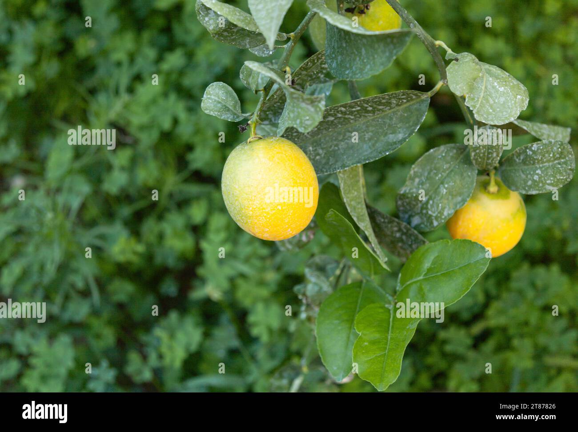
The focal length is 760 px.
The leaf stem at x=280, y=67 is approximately 0.004 metres in width.
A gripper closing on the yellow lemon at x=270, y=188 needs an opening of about 0.064 metres.
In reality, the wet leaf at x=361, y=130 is 0.044 metres wide.
